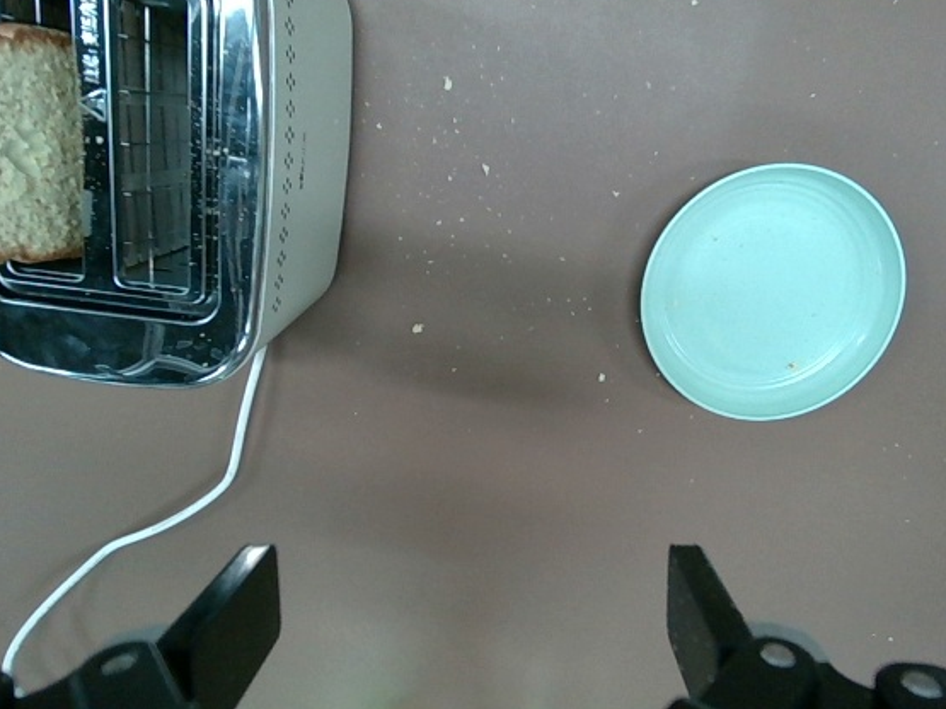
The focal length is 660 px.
Moving from the slice at (24, 130) to the toaster at (210, 33), does the horizontal pixel coordinate increase?
1: no 2: yes
Answer:
2
To push the toaster at (210, 33) off the farther of the photo's left and right edges, which side of it do I poke, right or left?
1: right 2: left
Answer:
2
To tow the slice at (24, 130) further from the centre of the photo, which side of it should the rope be tied to, right or left?
1: right 2: left
Answer:
2
